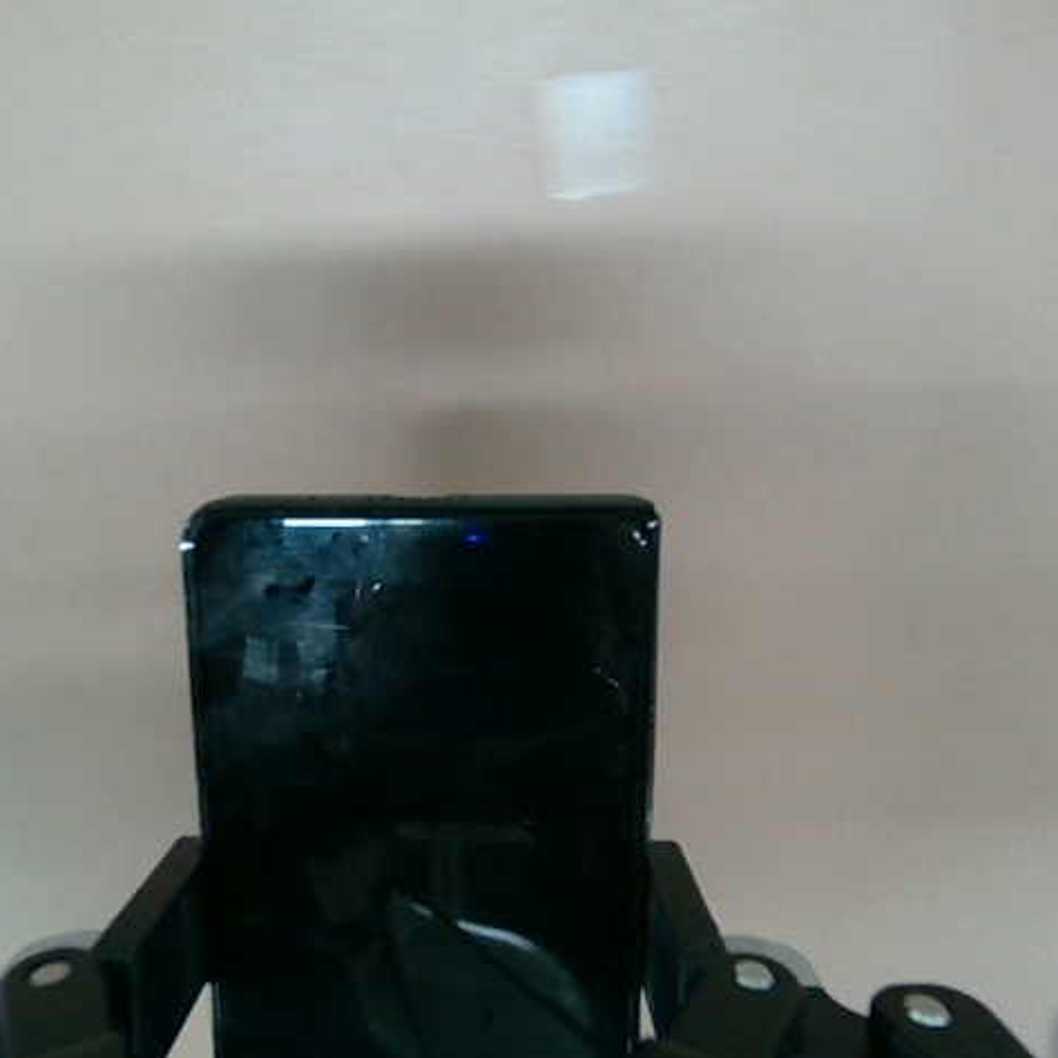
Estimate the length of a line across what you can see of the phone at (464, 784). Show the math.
Actual size ≈ 6.9 cm
Edges: (199, 784), (650, 784)
Size in the image = 650 - 199 = 451 px
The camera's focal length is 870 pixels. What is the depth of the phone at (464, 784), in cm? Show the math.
Depth = focal length × actual size / size in the image = 870 × 6.9 / 451 = 13.3 cm
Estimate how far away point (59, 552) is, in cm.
28.3
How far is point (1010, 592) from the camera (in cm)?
29.1
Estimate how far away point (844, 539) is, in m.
0.282
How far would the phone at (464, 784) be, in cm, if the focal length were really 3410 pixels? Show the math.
Depth = focal length × actual size / size in the image = 3410 × 6.9 / 451 = 52.2 cm
